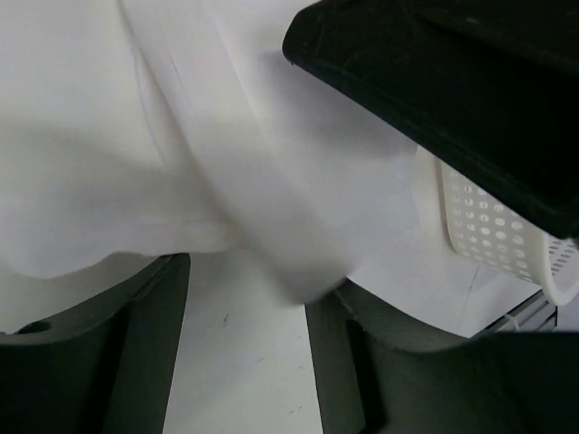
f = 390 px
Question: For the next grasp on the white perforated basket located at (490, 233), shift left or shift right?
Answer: Right

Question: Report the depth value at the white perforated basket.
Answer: 0.312 meters

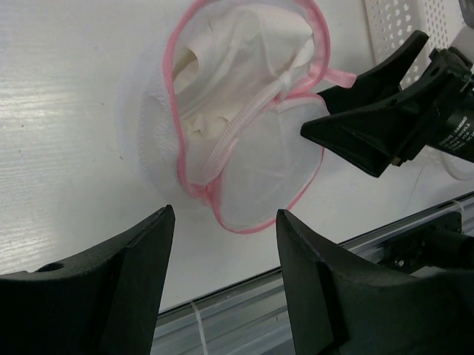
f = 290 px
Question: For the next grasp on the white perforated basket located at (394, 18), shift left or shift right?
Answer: Right

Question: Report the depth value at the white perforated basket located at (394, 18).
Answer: 0.346 meters

